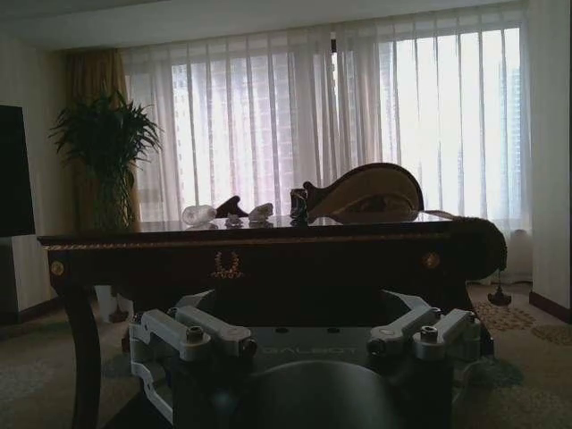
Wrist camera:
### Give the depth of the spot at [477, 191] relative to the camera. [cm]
292.7

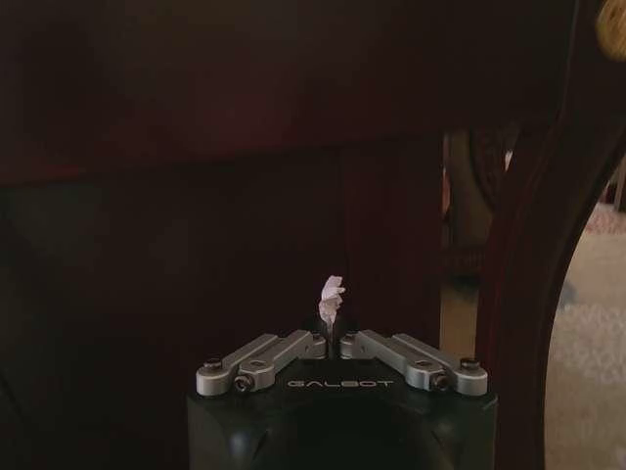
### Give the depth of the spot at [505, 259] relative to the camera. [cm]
36.3

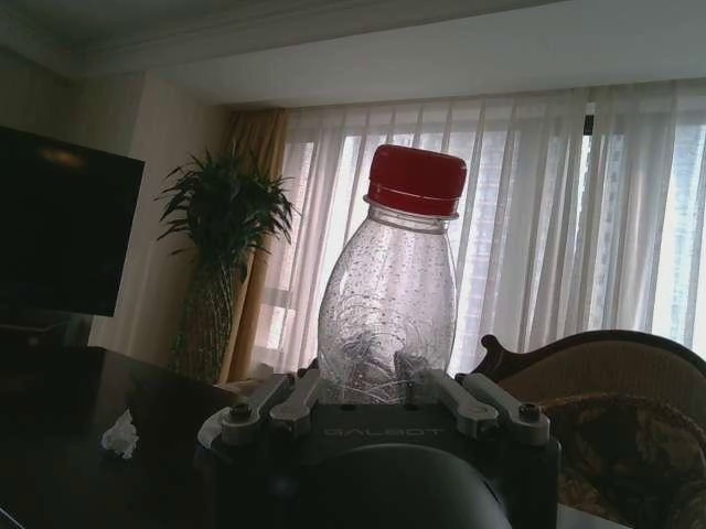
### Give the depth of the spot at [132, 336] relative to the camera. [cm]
282.5

